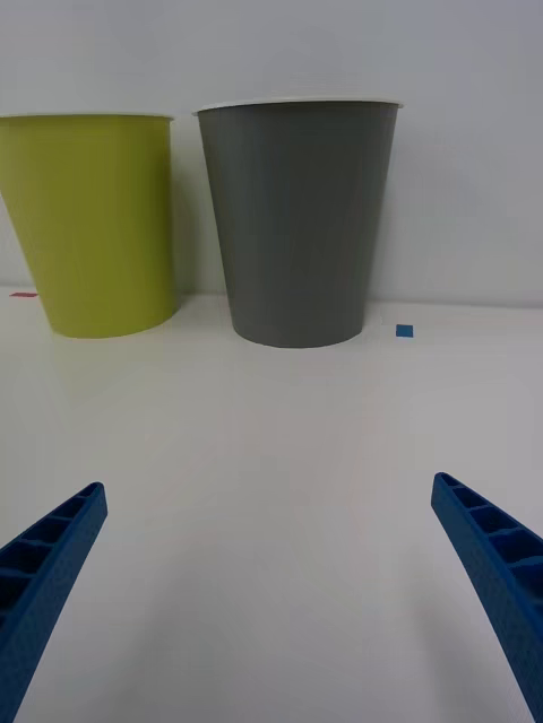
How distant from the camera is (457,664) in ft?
0.589

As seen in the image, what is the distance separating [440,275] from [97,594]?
0.520 m

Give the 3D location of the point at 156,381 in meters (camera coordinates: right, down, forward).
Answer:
(-0.104, 0.017, 0.409)

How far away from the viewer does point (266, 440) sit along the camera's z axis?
32.2 cm

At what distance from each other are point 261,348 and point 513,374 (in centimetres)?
24.0

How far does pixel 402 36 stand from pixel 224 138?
0.821 ft

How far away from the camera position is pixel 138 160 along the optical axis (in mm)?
447

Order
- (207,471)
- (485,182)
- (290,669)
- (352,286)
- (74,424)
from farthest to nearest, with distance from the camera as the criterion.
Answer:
(485,182) > (352,286) > (74,424) > (207,471) > (290,669)

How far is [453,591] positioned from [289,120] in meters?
0.349

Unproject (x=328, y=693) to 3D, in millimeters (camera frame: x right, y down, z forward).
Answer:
(23, 130, 172)

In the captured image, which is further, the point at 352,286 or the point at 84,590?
the point at 352,286

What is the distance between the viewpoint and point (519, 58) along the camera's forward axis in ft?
1.505

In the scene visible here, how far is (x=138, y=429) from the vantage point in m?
0.339

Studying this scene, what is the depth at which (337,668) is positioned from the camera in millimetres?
180

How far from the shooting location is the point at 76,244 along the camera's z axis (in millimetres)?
458

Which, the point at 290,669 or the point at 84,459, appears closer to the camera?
the point at 290,669

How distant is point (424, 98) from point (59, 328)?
491mm

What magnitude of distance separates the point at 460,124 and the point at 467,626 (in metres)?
0.504

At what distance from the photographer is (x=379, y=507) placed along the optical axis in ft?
0.849

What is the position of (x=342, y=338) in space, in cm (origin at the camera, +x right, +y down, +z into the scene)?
(7.7, -2.6, 47.5)

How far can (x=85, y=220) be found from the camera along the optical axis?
0.448 meters

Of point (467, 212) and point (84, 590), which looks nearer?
point (84, 590)

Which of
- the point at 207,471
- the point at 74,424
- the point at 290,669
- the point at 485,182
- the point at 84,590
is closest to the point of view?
the point at 290,669
